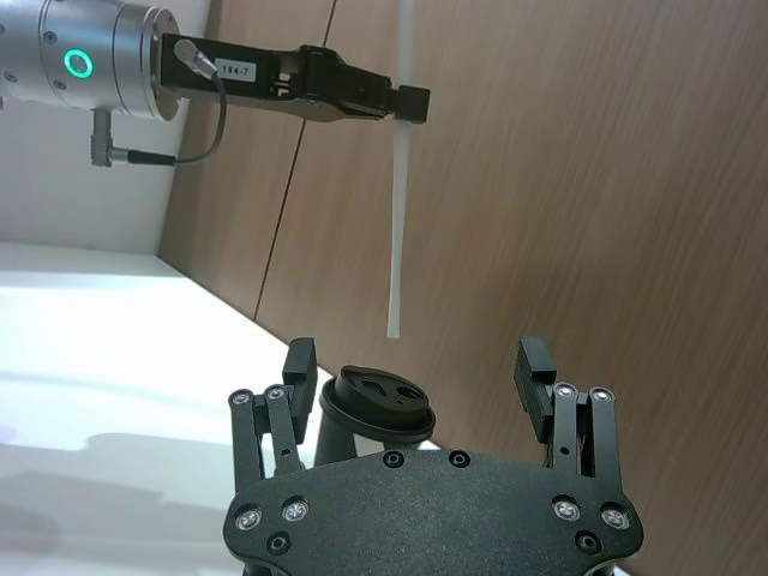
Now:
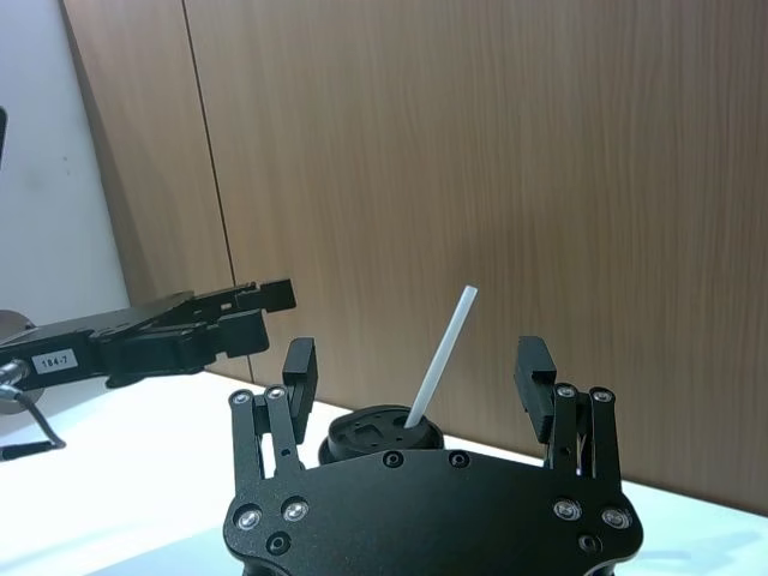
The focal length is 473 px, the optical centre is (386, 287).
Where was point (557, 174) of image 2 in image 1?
[621, 243]
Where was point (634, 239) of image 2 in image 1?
[666, 324]
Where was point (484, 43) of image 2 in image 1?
[603, 108]
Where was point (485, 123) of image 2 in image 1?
[576, 175]
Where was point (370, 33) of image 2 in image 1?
[505, 59]
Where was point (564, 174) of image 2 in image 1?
[627, 245]
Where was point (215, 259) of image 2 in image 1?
[271, 200]
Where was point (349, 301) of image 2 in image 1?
[384, 283]
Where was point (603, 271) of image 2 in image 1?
[626, 342]
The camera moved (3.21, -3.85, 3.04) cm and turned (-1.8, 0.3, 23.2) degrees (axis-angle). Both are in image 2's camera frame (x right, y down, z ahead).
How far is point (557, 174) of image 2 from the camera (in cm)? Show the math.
In image 1: (621, 243)
Lens distortion: small
Without the rotation = (621, 243) rotated by (1.8, -0.3, -23.2) degrees = (580, 139)
Disparity in y = 139 − 174 = -35 px
Pixels from centre = 139 − 287 = -148 px
Depth = (focal length × move down − pixels from centre × move ahead) / disparity = (473 × (-3.85) − (-148) × 3.04) / (-35) = (-1821.05 − (-449.92)) / (-35) = -1371.13 / (-35) = 39.2 cm
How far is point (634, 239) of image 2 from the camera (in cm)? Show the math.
In image 1: (666, 324)
Lens distortion: small
Without the rotation = (666, 324) rotated by (1.8, -0.3, -23.2) degrees = (652, 197)
Disparity in y = 197 − 239 = -42 px
Pixels from centre = 197 − 287 = -90 px
Depth = (focal length × move down − pixels from centre × move ahead) / disparity = (473 × (-3.85) − (-90) × 3.04) / (-42) = (-1821.05 − (-273.6)) / (-42) = -1547.45 / (-42) = 36.8 cm
